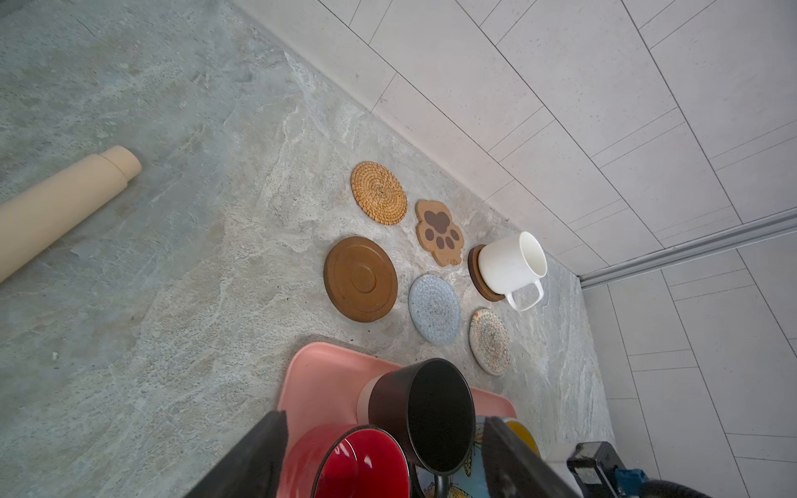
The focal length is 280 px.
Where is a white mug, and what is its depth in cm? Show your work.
Pixel: (513, 265)
Opposite edges: (486, 285), (546, 262)
Span in the image = √((546 - 486)² + (285 - 262)²) = 64 px
Physical span ≈ 11.4 cm
Depth = focal length × physical span / span in the image = 280 × 11.4 / 64 = 49.9 cm
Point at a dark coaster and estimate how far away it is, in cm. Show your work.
Pixel: (361, 281)
Opposite edges: (341, 241), (379, 318)
Span in the image = √((379 - 341)² + (318 - 241)²) = 86 px
Physical span ≈ 10.8 cm
Depth = focal length × physical span / span in the image = 280 × 10.8 / 86 = 35.2 cm
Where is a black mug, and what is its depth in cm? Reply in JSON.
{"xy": [419, 398], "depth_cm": 31.5}
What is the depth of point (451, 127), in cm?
55.2
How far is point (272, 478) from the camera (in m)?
0.081
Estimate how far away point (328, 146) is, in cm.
42.8
